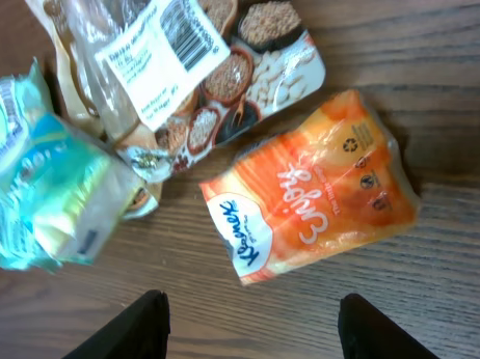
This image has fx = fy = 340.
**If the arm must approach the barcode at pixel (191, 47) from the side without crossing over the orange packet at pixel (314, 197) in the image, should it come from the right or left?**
left

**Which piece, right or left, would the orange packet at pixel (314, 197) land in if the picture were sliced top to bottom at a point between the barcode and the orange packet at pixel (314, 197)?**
right

